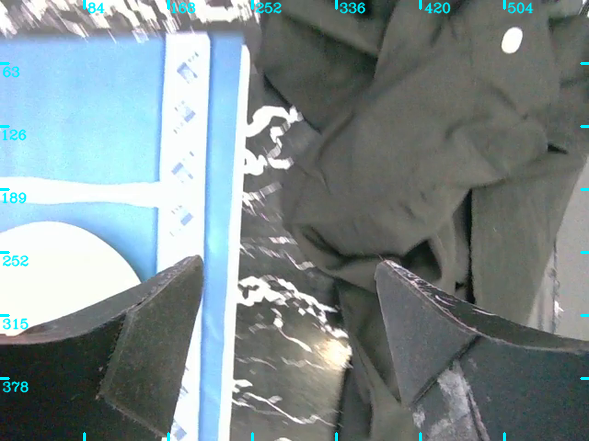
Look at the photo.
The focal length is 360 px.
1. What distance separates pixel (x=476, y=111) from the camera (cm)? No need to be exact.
23 centimetres
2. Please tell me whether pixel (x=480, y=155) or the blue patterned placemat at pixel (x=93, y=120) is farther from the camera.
the blue patterned placemat at pixel (x=93, y=120)
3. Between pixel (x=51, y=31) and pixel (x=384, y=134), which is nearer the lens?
pixel (x=384, y=134)
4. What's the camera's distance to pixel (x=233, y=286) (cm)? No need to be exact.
35 centimetres
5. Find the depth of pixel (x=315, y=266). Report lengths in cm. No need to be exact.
35 centimetres
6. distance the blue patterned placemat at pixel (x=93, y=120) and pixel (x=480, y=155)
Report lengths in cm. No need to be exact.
37 centimetres
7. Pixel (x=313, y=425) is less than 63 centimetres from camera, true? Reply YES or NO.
YES
